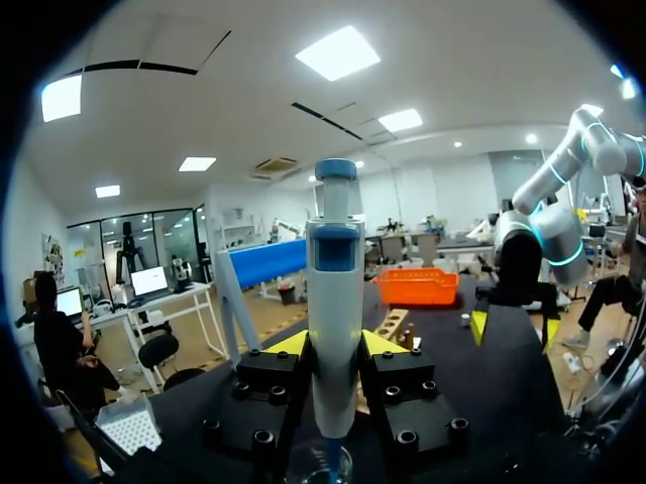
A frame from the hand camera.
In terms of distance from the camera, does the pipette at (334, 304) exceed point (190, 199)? no
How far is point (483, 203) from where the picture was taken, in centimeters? It's about 421.7 cm away.
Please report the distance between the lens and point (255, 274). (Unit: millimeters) Estimated at 371 mm.
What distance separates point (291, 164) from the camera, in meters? Estimated at 4.326 m.
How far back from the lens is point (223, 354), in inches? Point (223, 354) sits about 66.5 in away.
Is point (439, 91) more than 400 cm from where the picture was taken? no
